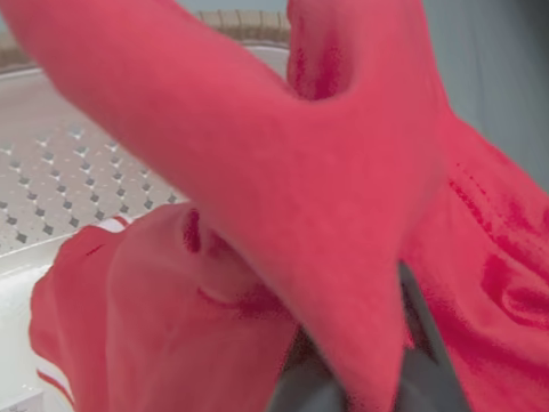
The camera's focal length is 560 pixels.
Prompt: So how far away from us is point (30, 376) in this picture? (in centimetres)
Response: I'd say 30.0 cm.

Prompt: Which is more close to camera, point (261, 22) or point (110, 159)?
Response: point (261, 22)

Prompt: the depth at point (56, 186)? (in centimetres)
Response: Looks like 26.0 cm.

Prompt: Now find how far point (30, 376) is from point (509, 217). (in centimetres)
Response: Straight line: 26.5 cm.

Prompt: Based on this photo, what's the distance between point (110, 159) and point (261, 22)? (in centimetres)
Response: 9.4 cm or so.

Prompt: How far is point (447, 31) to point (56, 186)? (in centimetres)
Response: Just about 32.0 cm.

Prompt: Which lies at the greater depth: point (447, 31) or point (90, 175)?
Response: Probably point (447, 31).

